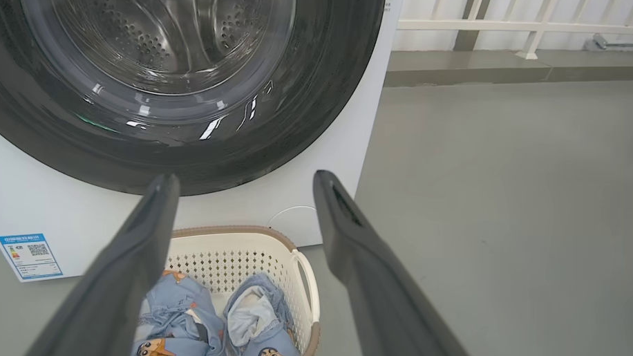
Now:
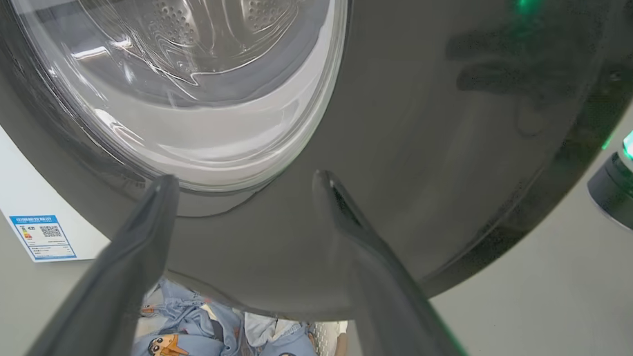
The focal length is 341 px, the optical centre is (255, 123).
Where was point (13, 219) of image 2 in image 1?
[1, 239]
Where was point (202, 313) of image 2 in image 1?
[187, 317]
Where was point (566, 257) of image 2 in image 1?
[522, 249]
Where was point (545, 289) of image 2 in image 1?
[504, 278]
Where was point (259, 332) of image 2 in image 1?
[242, 332]
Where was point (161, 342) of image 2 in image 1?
[149, 346]
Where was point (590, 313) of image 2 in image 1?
[546, 298]
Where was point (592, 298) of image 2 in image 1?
[547, 285]
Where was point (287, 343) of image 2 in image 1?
[267, 339]
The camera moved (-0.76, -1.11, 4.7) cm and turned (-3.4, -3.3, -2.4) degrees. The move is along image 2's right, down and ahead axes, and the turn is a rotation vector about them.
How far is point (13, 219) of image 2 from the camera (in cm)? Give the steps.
Match in image 1: (1, 239)
Lens distortion: too large to triangulate
Estimated depth: about 48.3 cm
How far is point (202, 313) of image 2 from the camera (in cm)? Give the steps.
Match in image 1: (187, 317)
Lens distortion: small
Corrected for the turn = (187, 317) rotated by (3.4, 3.3, 2.4) degrees = (202, 287)
Parallax in y = 287 - 313 = -26 px
Pixels from centre = 287 - 123 = 164 px
Depth = (focal length * move down - pixels from centre * move ahead) / parallax = (341 * (-1.11) - 164 * 4.7) / (-26) = (-378.51 - 770.8) / (-26) = -1149.31 / (-26) = 44.2 cm
